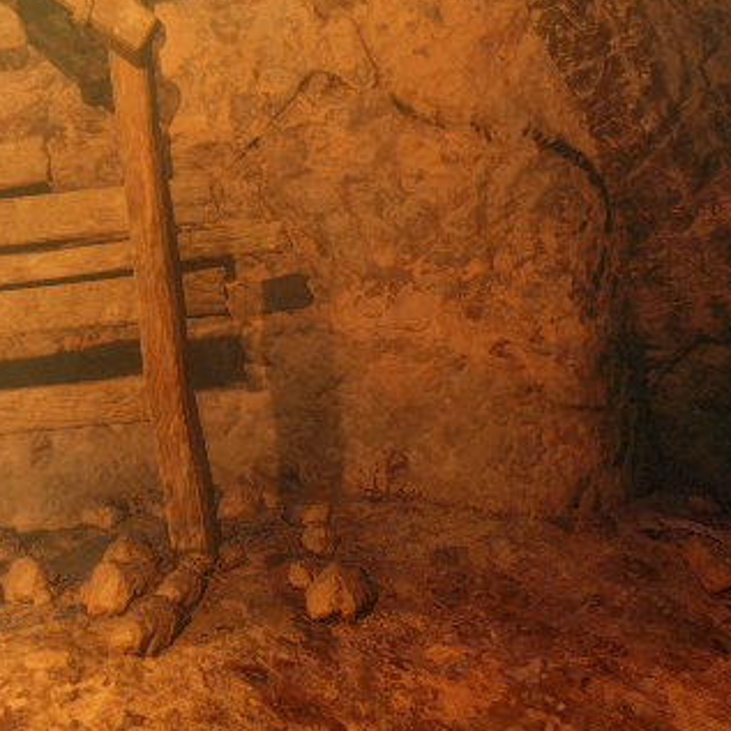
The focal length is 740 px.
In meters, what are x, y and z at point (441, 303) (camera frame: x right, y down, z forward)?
(0.40, -0.38, 4.26)

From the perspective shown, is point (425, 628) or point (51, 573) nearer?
point (425, 628)

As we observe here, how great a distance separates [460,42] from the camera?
389cm

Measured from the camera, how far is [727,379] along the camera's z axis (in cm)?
441

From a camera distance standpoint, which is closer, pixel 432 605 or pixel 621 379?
pixel 432 605

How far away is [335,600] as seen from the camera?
351 centimetres

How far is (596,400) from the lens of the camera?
4.17 m

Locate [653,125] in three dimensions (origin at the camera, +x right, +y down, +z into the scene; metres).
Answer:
(1.47, -1.27, 3.97)

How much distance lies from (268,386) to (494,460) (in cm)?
134

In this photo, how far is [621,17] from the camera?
3.83 m

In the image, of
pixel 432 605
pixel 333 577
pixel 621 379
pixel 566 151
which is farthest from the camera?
pixel 621 379

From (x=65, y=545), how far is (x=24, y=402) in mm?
1098

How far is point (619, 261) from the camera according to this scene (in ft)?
14.2

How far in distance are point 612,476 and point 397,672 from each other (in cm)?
162

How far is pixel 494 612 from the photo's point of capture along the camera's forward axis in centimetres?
369

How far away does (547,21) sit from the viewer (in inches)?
152

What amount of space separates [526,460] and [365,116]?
2018 mm

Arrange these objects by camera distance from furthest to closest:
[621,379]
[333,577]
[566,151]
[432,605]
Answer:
[621,379]
[566,151]
[432,605]
[333,577]

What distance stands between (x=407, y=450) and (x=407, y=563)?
2.07ft

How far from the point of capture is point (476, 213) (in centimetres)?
414

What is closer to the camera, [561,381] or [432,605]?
[432,605]

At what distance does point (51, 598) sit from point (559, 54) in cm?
384

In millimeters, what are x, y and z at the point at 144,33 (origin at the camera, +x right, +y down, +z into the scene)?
(-994, -1497, 3031)
